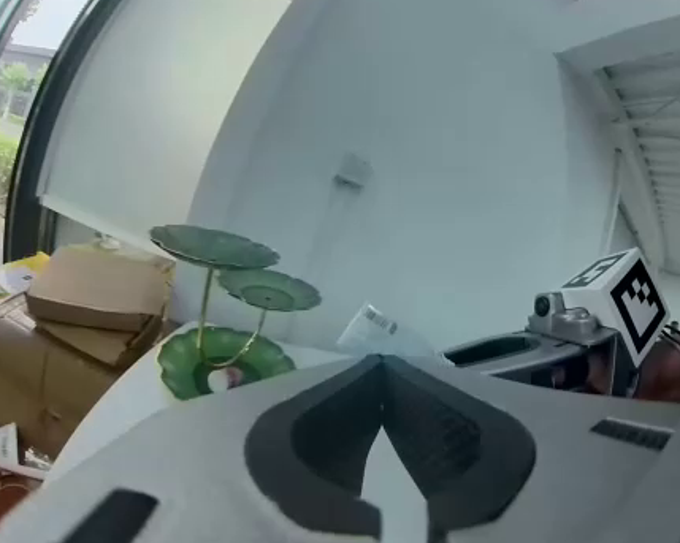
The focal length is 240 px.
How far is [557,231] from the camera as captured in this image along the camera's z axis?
3.077 ft

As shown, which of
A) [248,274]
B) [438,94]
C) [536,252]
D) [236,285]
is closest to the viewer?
[236,285]

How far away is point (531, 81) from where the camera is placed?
66.7cm

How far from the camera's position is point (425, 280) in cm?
79.8

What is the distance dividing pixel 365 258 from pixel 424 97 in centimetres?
56.2

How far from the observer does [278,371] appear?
18.52 inches

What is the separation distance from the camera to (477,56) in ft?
1.949

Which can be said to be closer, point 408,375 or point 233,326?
point 408,375

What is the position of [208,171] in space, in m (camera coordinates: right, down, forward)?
(-0.336, -0.238, 0.542)

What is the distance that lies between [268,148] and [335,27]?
427mm

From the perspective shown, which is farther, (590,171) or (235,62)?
(590,171)

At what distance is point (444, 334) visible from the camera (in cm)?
88.9

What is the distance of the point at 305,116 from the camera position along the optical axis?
56.6 cm

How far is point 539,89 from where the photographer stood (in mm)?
686

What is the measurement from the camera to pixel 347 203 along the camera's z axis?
26.19 inches

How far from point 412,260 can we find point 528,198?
651mm

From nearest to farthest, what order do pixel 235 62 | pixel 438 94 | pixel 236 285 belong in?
pixel 236 285, pixel 438 94, pixel 235 62

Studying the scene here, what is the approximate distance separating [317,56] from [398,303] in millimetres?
808

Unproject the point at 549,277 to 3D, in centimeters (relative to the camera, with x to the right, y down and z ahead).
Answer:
(111.9, 7.0, 101.1)

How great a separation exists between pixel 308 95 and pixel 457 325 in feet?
3.168

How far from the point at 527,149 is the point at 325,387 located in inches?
46.73

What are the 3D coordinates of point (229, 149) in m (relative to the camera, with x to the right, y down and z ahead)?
(-0.288, -0.296, 0.539)

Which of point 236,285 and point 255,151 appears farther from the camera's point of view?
point 255,151
